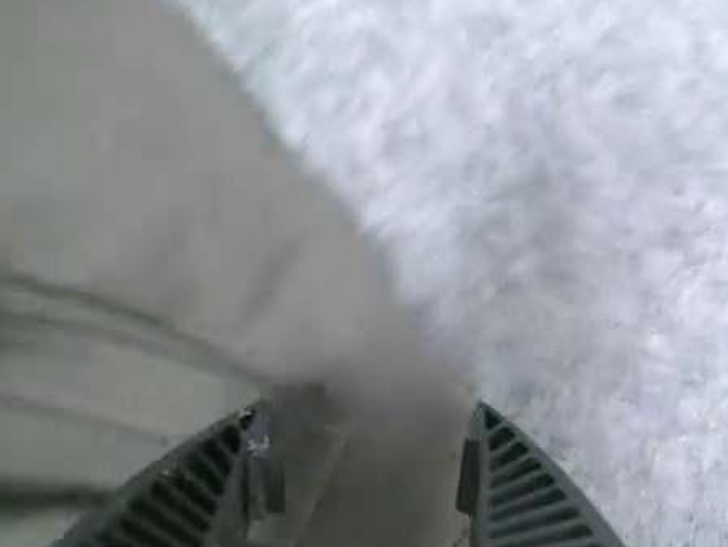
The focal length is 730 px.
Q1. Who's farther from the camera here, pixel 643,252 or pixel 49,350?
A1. Pixel 643,252.

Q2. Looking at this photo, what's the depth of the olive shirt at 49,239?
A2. 147 mm.

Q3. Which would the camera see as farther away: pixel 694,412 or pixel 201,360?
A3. Pixel 694,412.

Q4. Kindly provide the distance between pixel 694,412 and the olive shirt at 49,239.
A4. 173 mm.

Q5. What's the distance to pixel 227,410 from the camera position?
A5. 154 mm.

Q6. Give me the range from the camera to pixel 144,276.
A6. 153 mm.

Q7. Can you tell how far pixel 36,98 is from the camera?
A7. 145 mm.

